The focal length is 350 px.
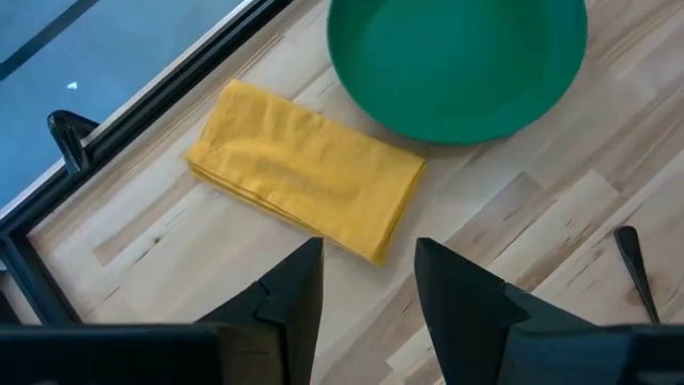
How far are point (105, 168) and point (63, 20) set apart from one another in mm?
1766

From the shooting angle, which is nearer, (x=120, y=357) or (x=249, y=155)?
(x=120, y=357)

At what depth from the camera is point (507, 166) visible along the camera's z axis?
1.114ft

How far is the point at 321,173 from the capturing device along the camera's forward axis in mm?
351

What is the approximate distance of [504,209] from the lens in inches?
13.02

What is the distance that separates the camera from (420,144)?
1.158 feet

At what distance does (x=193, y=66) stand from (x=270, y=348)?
0.402 m

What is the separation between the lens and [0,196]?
4.953 ft

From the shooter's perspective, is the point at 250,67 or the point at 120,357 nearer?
the point at 120,357

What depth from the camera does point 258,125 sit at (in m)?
0.363

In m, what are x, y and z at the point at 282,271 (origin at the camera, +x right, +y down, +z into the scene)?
(-0.014, 0.017, 0.080)

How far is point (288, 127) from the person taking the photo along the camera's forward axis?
0.362 metres

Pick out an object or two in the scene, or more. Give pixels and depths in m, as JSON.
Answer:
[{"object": "napkin", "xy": [308, 184], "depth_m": 0.351}]

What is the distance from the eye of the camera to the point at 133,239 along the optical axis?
37.0 centimetres

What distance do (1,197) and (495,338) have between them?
210.7 cm

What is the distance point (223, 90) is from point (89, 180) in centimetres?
18.6

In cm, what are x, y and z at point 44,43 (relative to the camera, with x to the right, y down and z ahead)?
(-139.2, -70.5, 158.8)

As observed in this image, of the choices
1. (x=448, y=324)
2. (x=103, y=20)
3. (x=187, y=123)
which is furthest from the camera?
(x=103, y=20)
